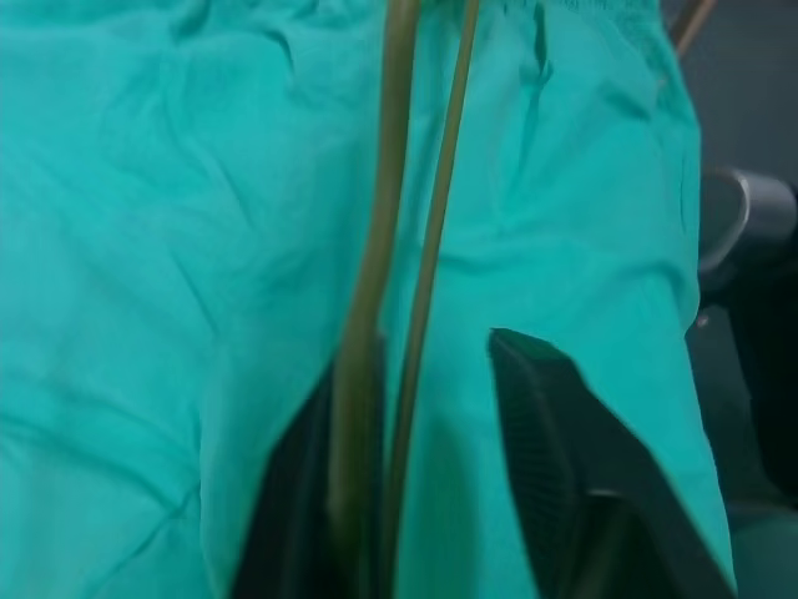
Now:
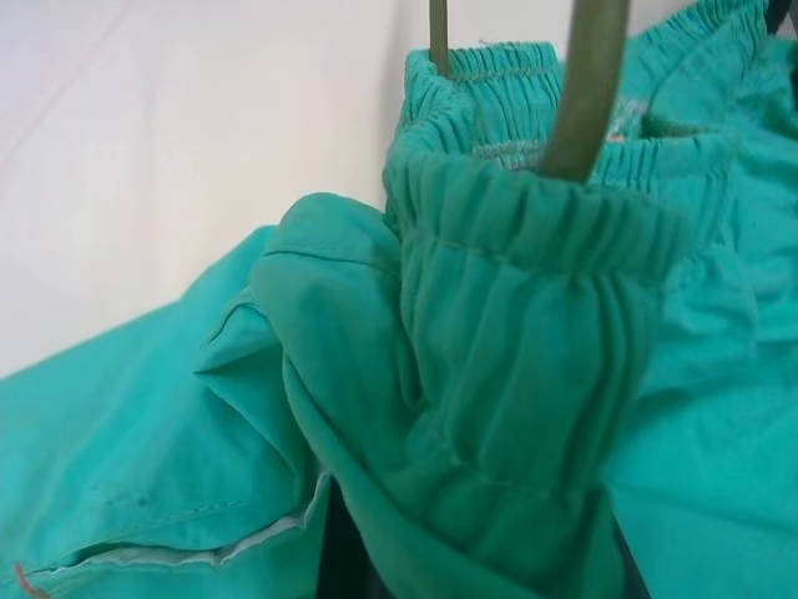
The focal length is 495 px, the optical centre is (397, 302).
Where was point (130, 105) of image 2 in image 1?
out of view
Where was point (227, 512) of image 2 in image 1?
out of view
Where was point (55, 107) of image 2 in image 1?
out of view
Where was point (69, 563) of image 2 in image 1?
out of view
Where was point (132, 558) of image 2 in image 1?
out of view
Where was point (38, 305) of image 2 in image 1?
out of view
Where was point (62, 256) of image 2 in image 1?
out of view
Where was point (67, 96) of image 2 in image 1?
out of view
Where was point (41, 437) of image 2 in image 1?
out of view
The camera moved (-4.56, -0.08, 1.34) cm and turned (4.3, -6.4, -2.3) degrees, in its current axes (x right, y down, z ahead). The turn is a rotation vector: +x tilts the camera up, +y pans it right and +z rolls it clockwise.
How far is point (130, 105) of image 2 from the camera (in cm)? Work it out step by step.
In image 1: out of view, so can't triangulate
Estimated depth ≈ 25.6 cm
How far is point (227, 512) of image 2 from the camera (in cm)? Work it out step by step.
In image 1: out of view, so can't triangulate
Estimated depth ≈ 9.5 cm
